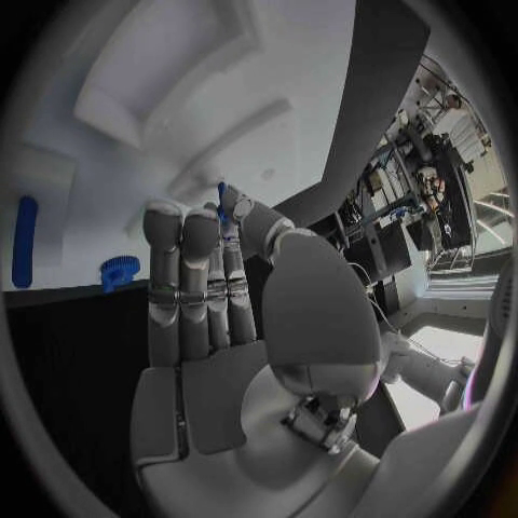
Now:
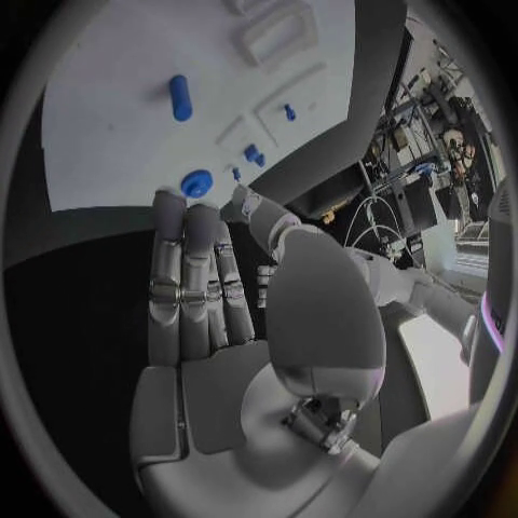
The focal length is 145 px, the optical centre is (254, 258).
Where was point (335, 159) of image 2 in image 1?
[305, 216]
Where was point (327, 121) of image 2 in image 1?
[294, 184]
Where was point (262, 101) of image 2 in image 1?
[177, 175]
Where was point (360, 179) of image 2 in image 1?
[333, 223]
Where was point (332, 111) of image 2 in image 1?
[302, 173]
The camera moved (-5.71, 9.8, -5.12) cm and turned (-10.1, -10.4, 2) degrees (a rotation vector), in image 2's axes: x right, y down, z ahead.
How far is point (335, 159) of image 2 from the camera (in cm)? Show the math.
In image 1: (305, 216)
Lens distortion: too large to triangulate
Depth by eye ≈ 42.7 cm
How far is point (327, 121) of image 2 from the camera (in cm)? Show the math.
In image 1: (294, 184)
Lens distortion: too large to triangulate
Depth by eye ≈ 22.3 cm
